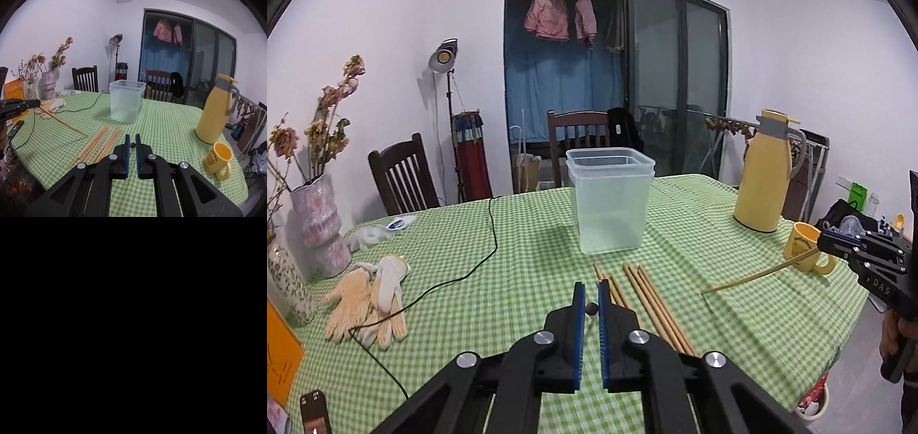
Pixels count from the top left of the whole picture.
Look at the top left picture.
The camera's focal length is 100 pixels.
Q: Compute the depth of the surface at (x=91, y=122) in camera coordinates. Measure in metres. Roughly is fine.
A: 0.45 m
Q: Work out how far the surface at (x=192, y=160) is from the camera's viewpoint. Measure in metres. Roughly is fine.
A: 0.28 m
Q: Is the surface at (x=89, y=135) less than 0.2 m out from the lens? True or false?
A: false
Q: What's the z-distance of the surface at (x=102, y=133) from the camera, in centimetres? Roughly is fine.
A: 39 cm
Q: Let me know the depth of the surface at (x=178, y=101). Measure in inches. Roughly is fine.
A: 89 in
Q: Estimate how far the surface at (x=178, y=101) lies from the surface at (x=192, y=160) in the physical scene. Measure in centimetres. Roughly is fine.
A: 221 cm
